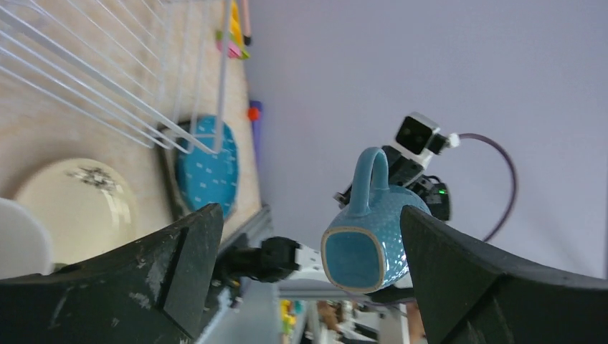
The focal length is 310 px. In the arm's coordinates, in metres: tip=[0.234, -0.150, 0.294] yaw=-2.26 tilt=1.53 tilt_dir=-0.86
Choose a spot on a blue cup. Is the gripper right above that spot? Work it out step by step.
Blue cup: at (361, 245)
Where the gripper would land: (25, 237)
Offset right in the picture ~ 0.083 m
Offset up in the picture ~ 0.006 m (as if seen from straight overhead; perspective puts the point's pixel below the landing spot)
Picture right, in the arm's axes = (cos(yaw), sin(yaw)) = (cos(-2.26), sin(-2.26)) = (-0.636, -0.772)
Picture up, in the arm's axes = (-sin(yaw), cos(yaw)) = (0.772, -0.636)
Move = offset right * picture right + offset up * picture up = 0.083 * (-0.636, -0.772) + 0.006 * (0.772, -0.636) = (-0.048, -0.068) m
New position = tip + move = (0.234, -0.150) + (-0.048, -0.068) = (0.186, -0.218) m
Distance to move = sqrt((-0.048)**2 + (-0.068)**2) = 0.083 m
Lined up (within 0.02 m)? 0.083 >= 0.02, so no
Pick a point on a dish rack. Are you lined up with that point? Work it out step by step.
Dish rack: at (89, 49)
Where the gripper would land: (25, 237)
Offset right in the picture ~ 0.040 m
Offset up in the picture ~ 0.250 m
Picture right, in the arm's axes = (cos(yaw), sin(yaw)) = (cos(-2.26), sin(-2.26)) = (-0.636, -0.772)
Picture up, in the arm's axes = (-sin(yaw), cos(yaw)) = (0.772, -0.636)
Move = offset right * picture right + offset up * picture up = 0.040 * (-0.636, -0.772) + 0.250 * (0.772, -0.636) = (0.168, -0.190) m
New position = tip + move = (0.234, -0.150) + (0.168, -0.190) = (0.402, -0.340) m
Distance to move = sqrt(0.168**2 + (-0.190)**2) = 0.254 m
Lined up (within 0.02 m)? 0.254 >= 0.02, so no
